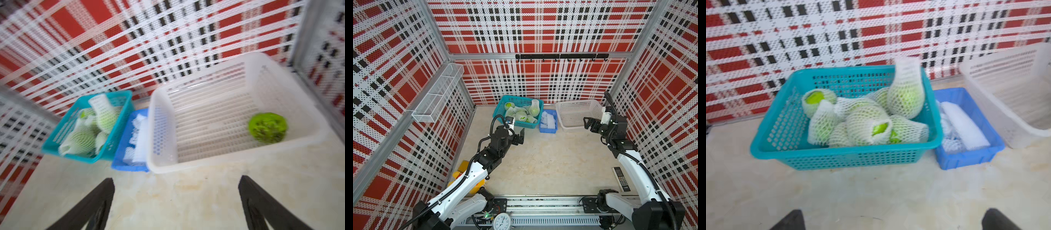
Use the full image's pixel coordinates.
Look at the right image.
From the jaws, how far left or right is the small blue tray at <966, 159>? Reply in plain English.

15.1cm right to line up with the small blue tray at <966, 159>.

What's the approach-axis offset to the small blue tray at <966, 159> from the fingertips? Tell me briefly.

Roughly 23.9cm ahead of the tips.

